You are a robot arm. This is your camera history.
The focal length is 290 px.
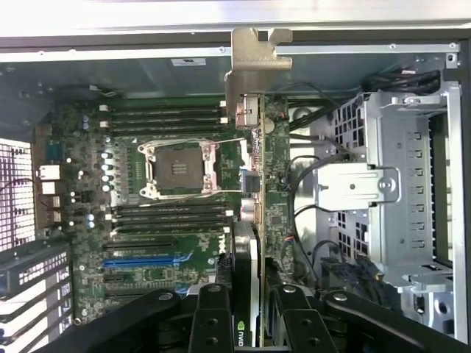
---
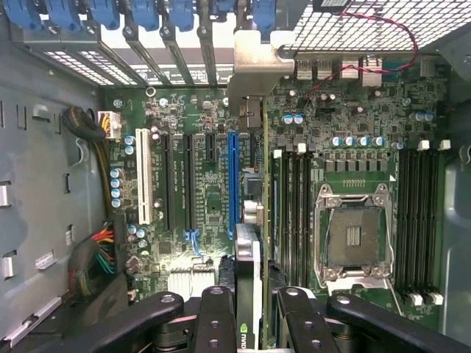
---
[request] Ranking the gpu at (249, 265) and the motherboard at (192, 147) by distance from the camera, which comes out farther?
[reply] the motherboard
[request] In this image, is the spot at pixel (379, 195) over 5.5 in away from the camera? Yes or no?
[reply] yes
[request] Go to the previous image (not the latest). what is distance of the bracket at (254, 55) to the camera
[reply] 4.7 in
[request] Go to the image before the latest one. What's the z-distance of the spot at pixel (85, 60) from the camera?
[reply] 8.8 in
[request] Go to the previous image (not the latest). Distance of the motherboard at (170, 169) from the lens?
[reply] 14.6 in
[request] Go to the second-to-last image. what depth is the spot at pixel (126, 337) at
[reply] 3.2 in
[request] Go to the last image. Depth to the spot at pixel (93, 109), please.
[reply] 10.0 in
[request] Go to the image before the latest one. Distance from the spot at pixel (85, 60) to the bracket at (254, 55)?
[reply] 6.5 in
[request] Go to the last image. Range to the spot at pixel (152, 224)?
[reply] 10.7 in
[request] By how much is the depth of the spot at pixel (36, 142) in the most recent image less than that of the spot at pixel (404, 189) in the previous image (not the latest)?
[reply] 4.8 in
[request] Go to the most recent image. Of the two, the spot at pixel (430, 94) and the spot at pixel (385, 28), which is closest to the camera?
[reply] the spot at pixel (385, 28)
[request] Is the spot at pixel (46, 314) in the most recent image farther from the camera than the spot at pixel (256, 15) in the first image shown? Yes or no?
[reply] no
